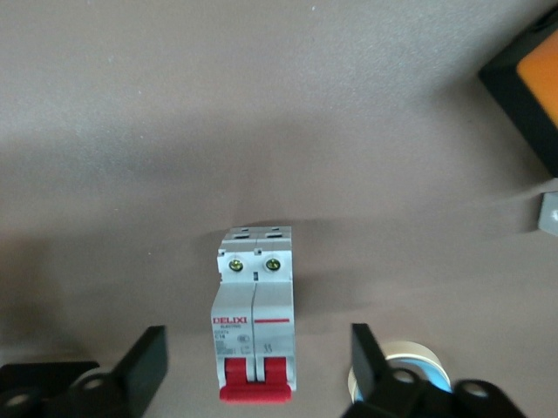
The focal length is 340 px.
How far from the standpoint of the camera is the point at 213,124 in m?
0.185

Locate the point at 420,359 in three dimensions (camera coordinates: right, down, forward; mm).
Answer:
(89, 95, 213)

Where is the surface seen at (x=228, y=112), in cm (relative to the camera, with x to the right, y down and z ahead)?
(-2.8, -5.3, 18.3)

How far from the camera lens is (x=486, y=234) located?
0.197 meters

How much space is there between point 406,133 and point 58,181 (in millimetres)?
201

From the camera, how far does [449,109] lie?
177 mm

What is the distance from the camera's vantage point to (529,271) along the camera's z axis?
7.98 inches

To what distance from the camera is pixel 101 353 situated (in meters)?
0.232

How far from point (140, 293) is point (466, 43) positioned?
9.25 inches

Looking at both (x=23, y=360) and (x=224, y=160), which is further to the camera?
(x=23, y=360)

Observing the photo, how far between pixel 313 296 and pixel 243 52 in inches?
5.79

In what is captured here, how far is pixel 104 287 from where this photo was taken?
0.217 m

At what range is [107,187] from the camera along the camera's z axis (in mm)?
197

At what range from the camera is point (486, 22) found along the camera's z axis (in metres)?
0.165

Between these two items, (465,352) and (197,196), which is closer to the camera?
(197,196)

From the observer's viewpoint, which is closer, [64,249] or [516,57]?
[516,57]

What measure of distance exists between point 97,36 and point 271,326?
0.171m
